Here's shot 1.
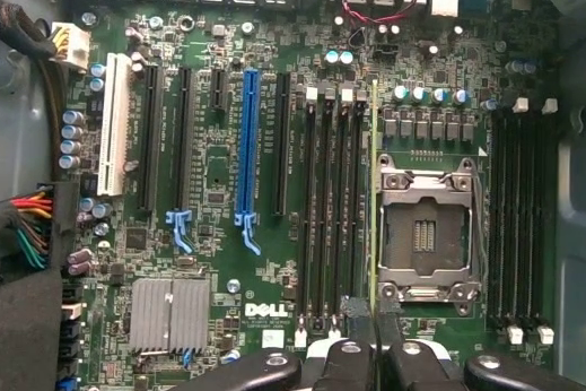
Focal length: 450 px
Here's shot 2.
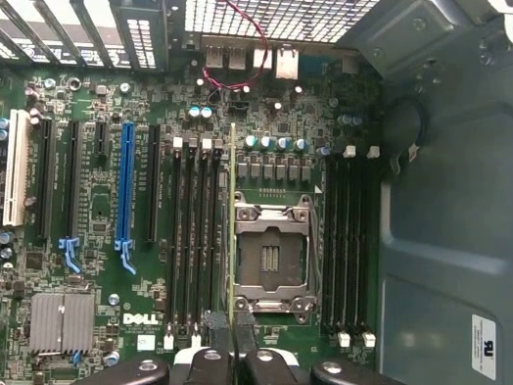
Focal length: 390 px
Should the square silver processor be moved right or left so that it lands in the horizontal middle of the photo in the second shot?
right
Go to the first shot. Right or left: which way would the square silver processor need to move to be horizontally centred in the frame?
right
